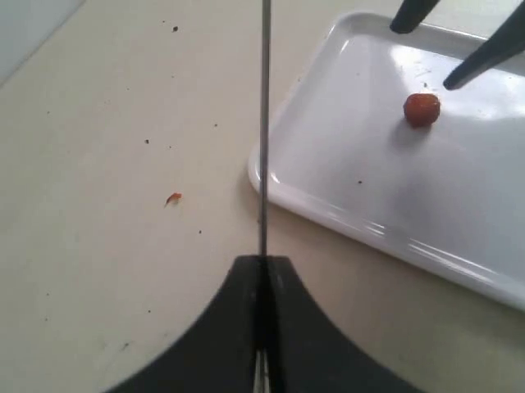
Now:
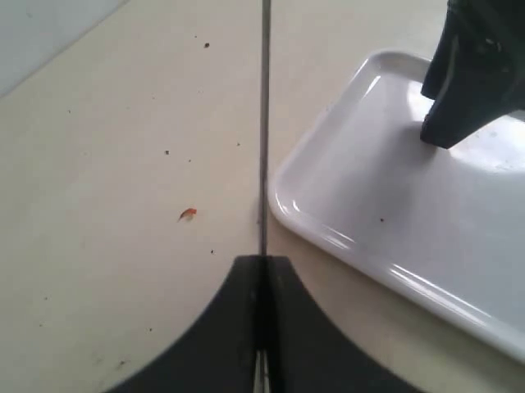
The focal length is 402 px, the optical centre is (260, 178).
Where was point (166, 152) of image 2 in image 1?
[146, 141]
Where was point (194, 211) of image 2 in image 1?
[179, 195]
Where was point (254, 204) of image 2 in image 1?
[237, 182]
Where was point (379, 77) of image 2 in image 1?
[348, 41]
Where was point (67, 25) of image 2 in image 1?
[33, 26]
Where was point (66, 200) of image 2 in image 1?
[53, 199]
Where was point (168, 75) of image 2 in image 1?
[140, 64]
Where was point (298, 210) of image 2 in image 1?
[278, 182]
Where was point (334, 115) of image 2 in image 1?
[307, 85]
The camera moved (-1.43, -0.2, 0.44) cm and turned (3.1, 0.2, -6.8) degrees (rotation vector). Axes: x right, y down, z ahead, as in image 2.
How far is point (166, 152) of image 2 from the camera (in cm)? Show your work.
Match in image 1: (146, 141)
Lens distortion: small
Corrected for the turn = (146, 141) rotated by (-3.1, -0.2, 6.8) degrees = (149, 150)
Shift in x = 149 - 166 = -17 px
Pixels from centre = 149 - 260 = -111 px
Depth = (focal length * move right - pixels from centre * move ahead) / shift = (402 * (-1.43) - (-111) * 0.44) / (-17) = (-574.86 - (-48.84)) / (-17) = -526.02 / (-17) = 30.9 cm
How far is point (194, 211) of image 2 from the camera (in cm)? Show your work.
Match in image 1: (179, 195)
Lens distortion: small
Corrected for the turn = (179, 195) rotated by (-3.1, -0.2, 6.8) degrees = (175, 207)
Shift in x = 175 - 194 = -19 px
Pixels from centre = 175 - 260 = -85 px
Depth = (focal length * move right - pixels from centre * move ahead) / shift = (402 * (-1.43) - (-85) * 0.44) / (-19) = (-574.86 - (-37.4)) / (-19) = -537.46 / (-19) = 28.3 cm
